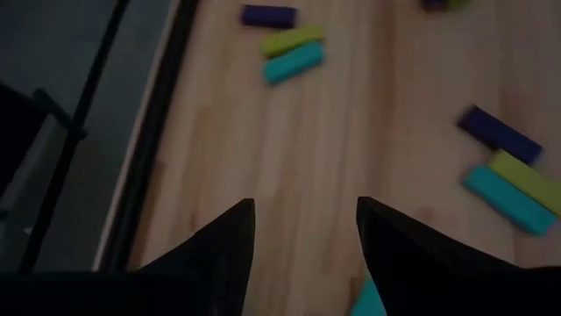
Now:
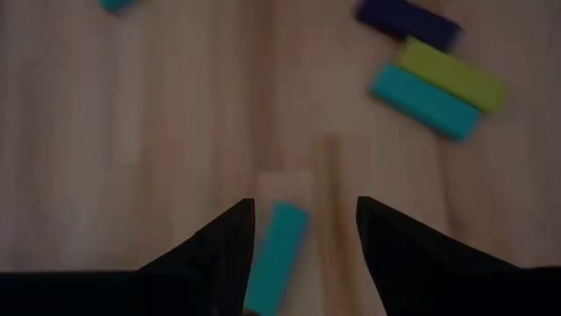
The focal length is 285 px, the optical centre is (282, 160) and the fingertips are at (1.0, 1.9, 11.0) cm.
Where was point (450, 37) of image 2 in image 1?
[535, 154]
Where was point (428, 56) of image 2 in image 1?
[513, 165]
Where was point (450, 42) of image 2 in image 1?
[534, 159]
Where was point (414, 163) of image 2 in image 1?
[493, 244]
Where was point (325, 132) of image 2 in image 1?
[424, 205]
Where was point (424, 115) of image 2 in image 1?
[507, 209]
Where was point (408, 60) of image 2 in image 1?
[497, 165]
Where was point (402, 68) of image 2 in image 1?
[492, 171]
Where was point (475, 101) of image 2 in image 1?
[550, 206]
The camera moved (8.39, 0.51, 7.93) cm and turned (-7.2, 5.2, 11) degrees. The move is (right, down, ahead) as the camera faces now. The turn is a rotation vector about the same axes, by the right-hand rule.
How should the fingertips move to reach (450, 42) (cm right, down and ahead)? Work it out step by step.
Same point in image 1: (534, 159)
Lens distortion: small
With the camera's turn undone = (534, 159) rotated by (7.2, -5.2, -11) degrees = (488, 81)
Shift in y = 81 - 42 = 39 px
Pixels from centre = 81 - 160 = -79 px
Depth = (focal length * move down - pixels from centre * move ahead) / shift = (285 * 0.51 - (-79) * 7.93) / 39 = (145.35 - (-626.47)) / 39 = 771.82 / 39 = 19.8 cm
Right of the camera: about 11.8 cm
Down from the camera: about -8.3 cm
From the fingertips = (right, down, depth) - fingertips = (11.8, -8.3, 19.8) - (1.0, 1.9, 11.0) = (10.8, -10.2, 8.8) cm
Between the fingers? no
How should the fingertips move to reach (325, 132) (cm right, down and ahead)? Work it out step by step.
Same point in image 1: (424, 205)
Lens distortion: small
With the camera's turn undone = (424, 205) rotated by (7.2, -5.2, -11) degrees = (395, 144)
Shift in x = 395 - 325 = 70 px
Pixels from centre = 395 - 282 = 113 px
Depth = (focal length * move right - pixels from centre * move ahead) / shift = (285 * 8.39 - 113 * 7.93) / 70 = (2391.15 - 896.09) / 70 = 1495.06 / 70 = 21.4 cm
Right of the camera = (x - centre x) * depth / focal length = (325 - 282) * 21.4 / 285 = 3.2 cm
Down from the camera = (y - centre y) * depth / focal length = (132 - 160) * 21.4 / 285 = -2.1 cm
From the fingertips = (right, down, depth) - fingertips = (3.2, -2.1, 21.4) - (1.0, 1.9, 11.0) = (2.2, -4.0, 10.4) cm
Between the fingers? no
